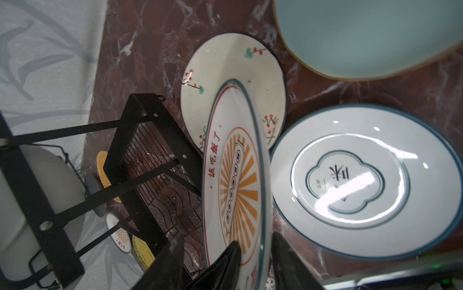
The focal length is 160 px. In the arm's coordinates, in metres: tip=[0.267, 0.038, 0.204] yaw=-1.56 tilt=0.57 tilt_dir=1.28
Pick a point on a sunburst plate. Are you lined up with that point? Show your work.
Sunburst plate: pixel (238, 180)
Where the gripper would land: (290, 149)
Offset right in the image ~ -0.018 m
Offset up in the image ~ 0.008 m (as if seen from straight overhead; perspective puts the point's pixel below the landing spot)
Image right, in the arm's axes = (cos(yaw), sin(yaw)) = (cos(-1.56), sin(-1.56)) = (0.011, -1.000)
Image up, in the arm's axes = (-sin(yaw), cos(yaw)) = (1.000, 0.011)
Move = offset right * image right + offset up * image up = -0.018 * (0.011, -1.000) + 0.008 * (1.000, 0.011) = (0.008, 0.018) m
Goal = tip + move = (0.267, 0.038) + (0.008, 0.018) = (0.275, 0.056) m
Length of the move = sqrt(0.008**2 + 0.018**2) = 0.01970 m
Lined up (within 0.02 m)? 0.01970 < 0.02, so yes
